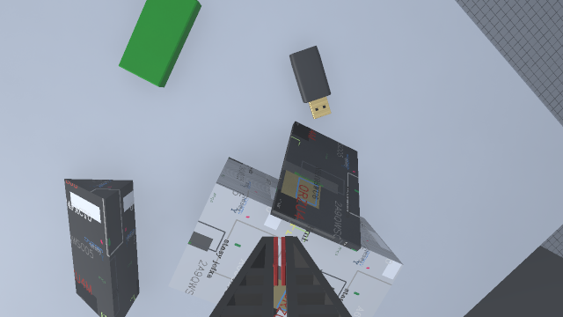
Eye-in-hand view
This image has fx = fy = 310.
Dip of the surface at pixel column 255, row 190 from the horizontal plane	90°
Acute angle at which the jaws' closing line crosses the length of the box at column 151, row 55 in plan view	61°
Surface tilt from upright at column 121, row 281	0°
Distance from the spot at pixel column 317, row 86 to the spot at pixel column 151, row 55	10 centimetres
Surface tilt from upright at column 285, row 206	31°
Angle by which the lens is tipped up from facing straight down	13°
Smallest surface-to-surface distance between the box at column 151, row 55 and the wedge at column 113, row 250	7 centimetres
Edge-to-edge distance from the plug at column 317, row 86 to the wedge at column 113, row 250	13 centimetres
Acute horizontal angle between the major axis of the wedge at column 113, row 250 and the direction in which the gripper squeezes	87°
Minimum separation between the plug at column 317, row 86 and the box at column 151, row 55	6 centimetres
